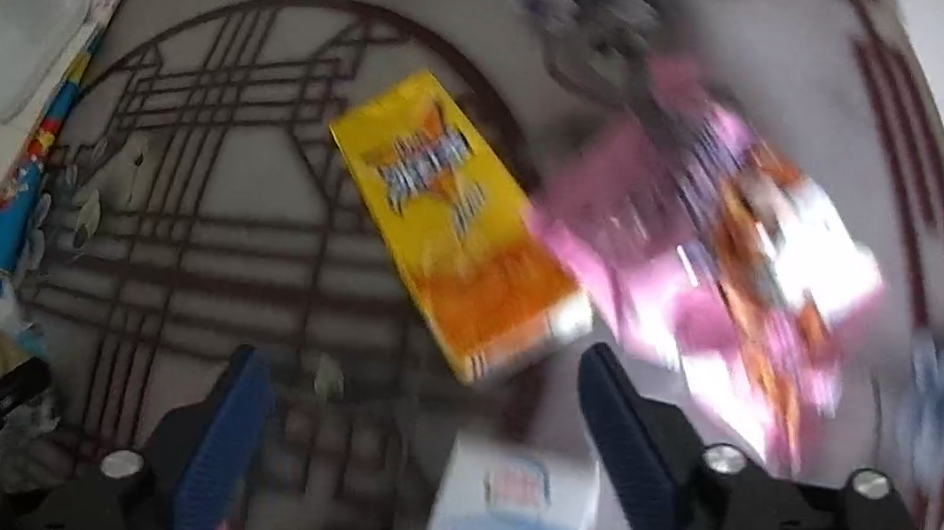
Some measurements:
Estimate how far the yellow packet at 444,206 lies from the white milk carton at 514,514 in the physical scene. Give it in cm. 12.1 cm
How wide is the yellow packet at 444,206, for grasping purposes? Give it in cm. 5.7 cm
